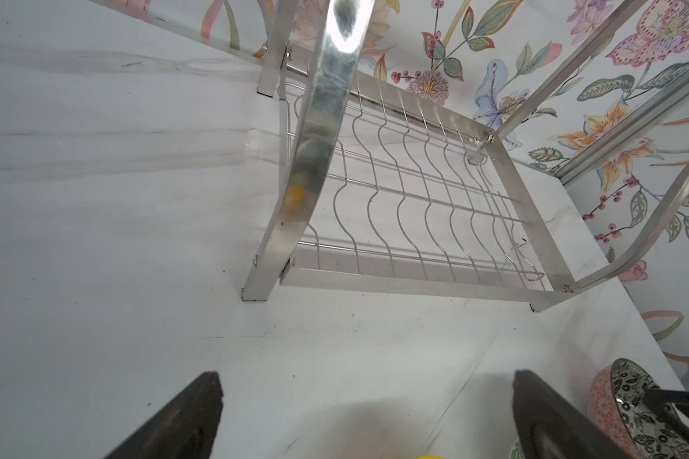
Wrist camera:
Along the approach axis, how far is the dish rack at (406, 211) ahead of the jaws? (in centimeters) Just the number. 29.5
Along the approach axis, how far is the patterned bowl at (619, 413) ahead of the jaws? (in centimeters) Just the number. 12.4
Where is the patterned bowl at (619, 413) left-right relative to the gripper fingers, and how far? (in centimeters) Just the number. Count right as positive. 25.1
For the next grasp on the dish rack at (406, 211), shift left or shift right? right
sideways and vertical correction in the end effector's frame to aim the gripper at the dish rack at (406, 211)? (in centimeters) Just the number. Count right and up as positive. (5.0, -8.2)
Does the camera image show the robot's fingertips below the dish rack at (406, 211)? yes
